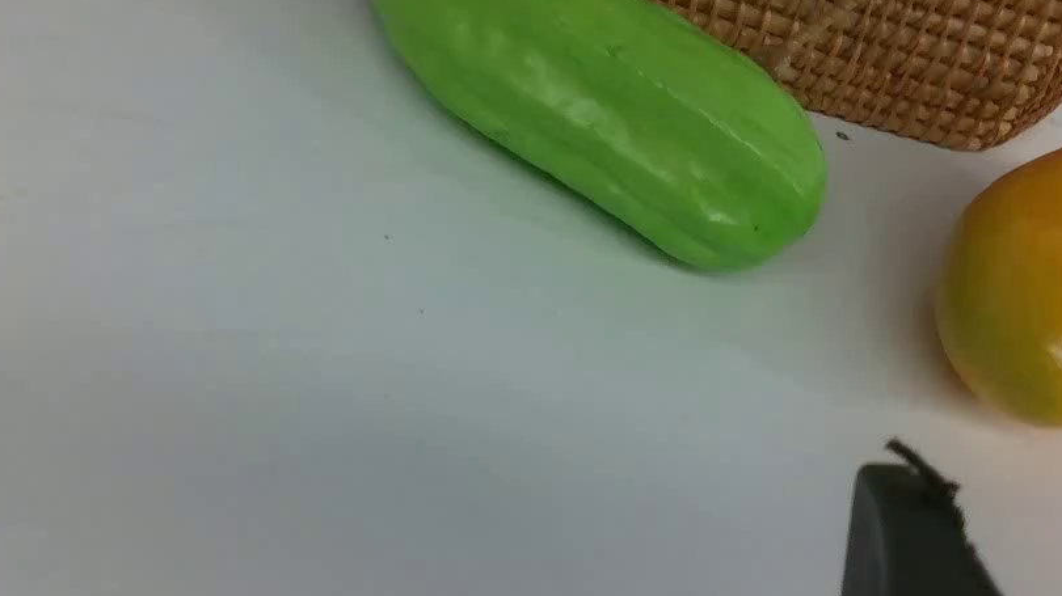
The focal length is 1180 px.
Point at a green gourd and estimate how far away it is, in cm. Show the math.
Location: (564, 66)
Endpoints: (542, 171), (652, 3)
Apparent size = √((652 - 542)² + (171 - 3)²) = 201 px
True size ≈ 4.8 cm
Distance from the camera = focal length · true size / apparent size = 1180 · 4.8 / 201 = 28.2 cm
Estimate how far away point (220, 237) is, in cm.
24.7
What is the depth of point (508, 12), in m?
0.28
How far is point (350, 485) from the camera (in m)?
0.22
